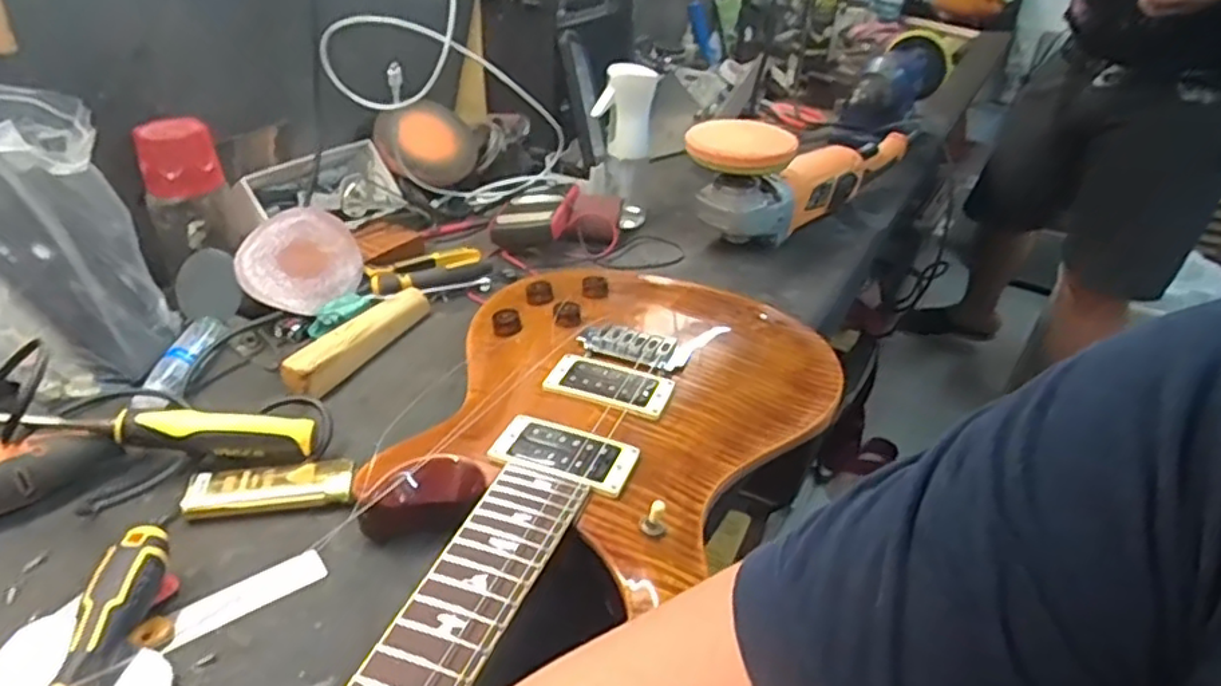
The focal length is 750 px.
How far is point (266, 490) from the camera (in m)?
0.517
